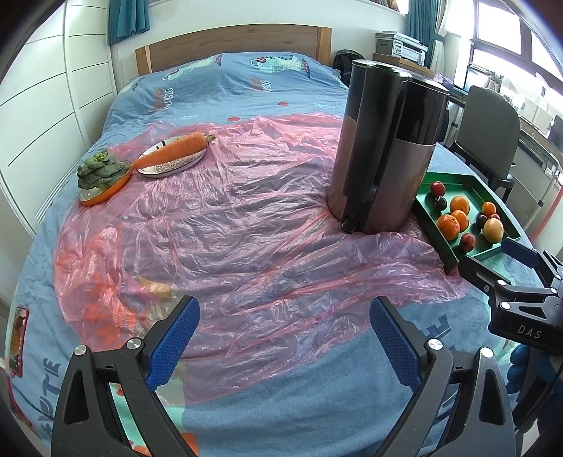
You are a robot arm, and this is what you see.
### Give me the range from the camera to the point at <436, 191>.
35.5 cm

### Is the point at <275, 418> less than 30 cm away from where the picture was taken?
Yes

### Depth estimate for the point at <317, 195>, please.
36.0 cm

